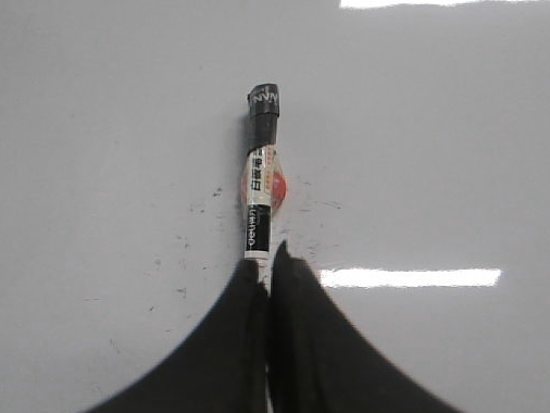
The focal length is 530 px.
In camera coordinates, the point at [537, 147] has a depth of 0.34 m.
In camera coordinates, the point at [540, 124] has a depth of 0.34 m.
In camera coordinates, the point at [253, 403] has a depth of 0.07 m.
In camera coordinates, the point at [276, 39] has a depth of 0.36 m.
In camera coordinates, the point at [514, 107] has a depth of 0.35 m.
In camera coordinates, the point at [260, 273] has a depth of 0.32 m.
